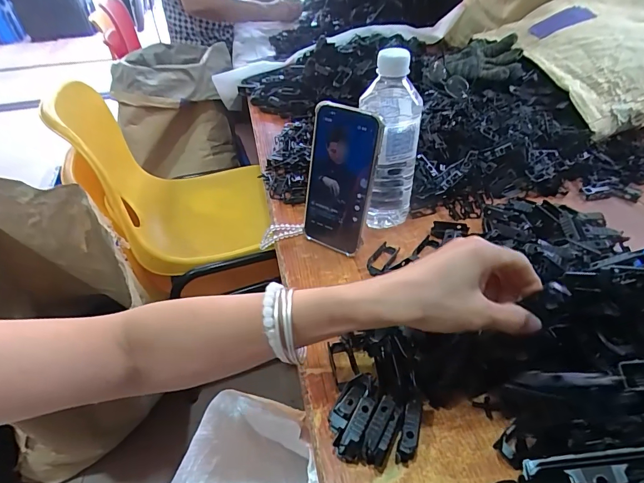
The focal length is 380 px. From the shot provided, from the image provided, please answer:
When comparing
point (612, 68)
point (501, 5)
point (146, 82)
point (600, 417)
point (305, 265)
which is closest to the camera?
point (600, 417)

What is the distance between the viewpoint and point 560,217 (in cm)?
44.8

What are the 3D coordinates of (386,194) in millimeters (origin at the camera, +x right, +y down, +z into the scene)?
(80, -59, 478)

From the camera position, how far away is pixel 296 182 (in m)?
0.565

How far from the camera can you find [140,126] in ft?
3.338

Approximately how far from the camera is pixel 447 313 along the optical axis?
246mm

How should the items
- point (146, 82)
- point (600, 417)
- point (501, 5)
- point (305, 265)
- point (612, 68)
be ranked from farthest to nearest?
point (146, 82) → point (501, 5) → point (612, 68) → point (305, 265) → point (600, 417)

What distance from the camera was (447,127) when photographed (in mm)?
587

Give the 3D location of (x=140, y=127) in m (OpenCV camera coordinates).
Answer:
(-0.485, -0.305, 1.022)

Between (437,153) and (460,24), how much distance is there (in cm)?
61.5

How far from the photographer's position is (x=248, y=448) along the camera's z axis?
16.33 inches

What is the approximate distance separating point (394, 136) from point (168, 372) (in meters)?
0.313

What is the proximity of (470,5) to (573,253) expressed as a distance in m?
0.845

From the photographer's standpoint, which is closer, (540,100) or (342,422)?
(342,422)

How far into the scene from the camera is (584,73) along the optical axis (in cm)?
62.2

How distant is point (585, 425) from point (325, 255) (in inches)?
11.65

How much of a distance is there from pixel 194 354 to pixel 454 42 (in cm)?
101.4

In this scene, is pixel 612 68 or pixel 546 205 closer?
pixel 546 205

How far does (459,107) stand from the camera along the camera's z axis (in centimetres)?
60.8

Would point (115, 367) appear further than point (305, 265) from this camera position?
No

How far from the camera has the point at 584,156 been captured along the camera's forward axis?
0.571m

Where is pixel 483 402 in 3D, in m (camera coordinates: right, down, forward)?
(0.139, 0.139, 0.330)

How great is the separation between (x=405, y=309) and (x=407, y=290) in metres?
0.013
